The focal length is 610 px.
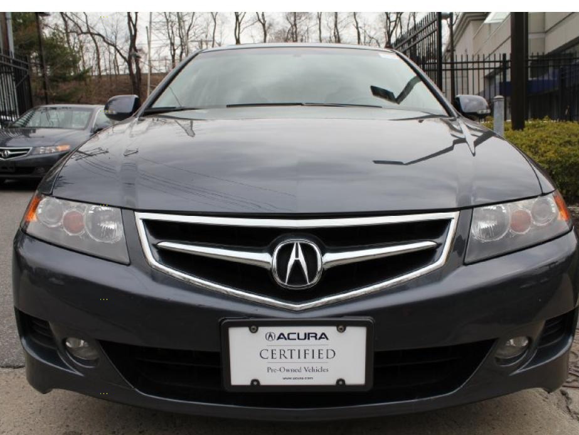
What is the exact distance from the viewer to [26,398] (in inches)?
89.5

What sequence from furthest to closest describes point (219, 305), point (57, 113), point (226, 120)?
point (57, 113) > point (226, 120) > point (219, 305)

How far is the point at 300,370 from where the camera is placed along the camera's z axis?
5.27 ft

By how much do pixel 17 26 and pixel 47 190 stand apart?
3420cm

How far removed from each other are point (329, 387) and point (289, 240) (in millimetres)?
411

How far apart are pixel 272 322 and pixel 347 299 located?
0.67 feet

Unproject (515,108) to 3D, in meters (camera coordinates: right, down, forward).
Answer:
(3.03, -1.47, 8.14)

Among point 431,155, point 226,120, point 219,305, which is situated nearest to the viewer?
point 219,305

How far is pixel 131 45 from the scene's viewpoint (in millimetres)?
31059

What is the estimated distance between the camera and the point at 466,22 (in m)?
54.2

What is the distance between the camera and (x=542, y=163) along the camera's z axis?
19.7 feet

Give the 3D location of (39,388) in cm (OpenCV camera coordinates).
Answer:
(-75, 51, 182)

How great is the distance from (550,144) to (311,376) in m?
5.69

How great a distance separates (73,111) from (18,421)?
8.89m

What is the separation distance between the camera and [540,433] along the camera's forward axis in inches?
79.3

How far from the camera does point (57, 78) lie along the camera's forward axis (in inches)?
1277

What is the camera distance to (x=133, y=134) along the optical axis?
230 cm

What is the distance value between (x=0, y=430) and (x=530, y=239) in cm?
182

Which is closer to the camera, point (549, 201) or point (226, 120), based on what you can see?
point (549, 201)

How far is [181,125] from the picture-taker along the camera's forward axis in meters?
2.40

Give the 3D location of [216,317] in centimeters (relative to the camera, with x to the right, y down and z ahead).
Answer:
(-19, 26, 159)

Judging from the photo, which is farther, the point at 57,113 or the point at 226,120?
the point at 57,113

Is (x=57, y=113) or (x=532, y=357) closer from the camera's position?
(x=532, y=357)
